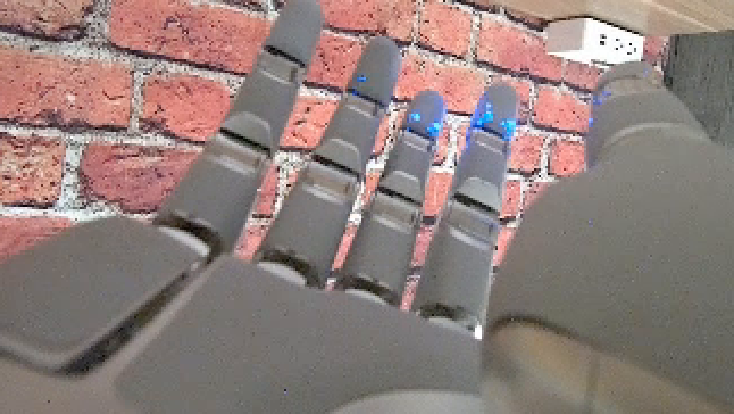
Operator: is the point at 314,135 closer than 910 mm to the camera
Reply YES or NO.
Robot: YES.
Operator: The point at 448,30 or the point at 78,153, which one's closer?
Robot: The point at 78,153.
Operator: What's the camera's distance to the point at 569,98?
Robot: 784 mm.
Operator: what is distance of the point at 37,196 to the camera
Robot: 472 mm.
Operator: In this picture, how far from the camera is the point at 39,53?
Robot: 451 mm.
